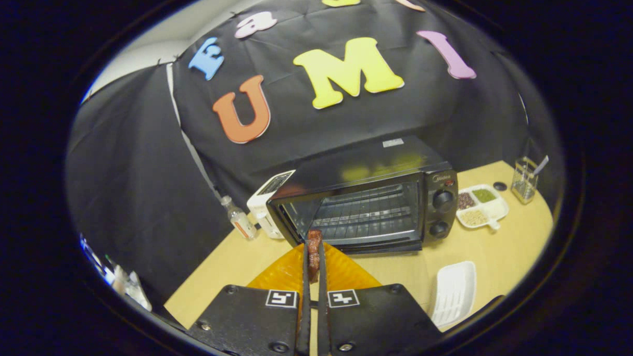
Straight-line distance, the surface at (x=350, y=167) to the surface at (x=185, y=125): 96.9 centimeters.
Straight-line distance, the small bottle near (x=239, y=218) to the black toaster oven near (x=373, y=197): 41.4 centimeters.
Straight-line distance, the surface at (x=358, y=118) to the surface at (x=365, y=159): 28.9 centimeters.
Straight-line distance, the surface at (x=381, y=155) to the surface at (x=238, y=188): 73.1 centimeters.
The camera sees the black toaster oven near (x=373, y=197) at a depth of 44.3 centimeters.
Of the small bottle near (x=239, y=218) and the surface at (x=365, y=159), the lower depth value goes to the surface at (x=365, y=159).
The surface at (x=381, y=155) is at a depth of 32.4 centimeters.
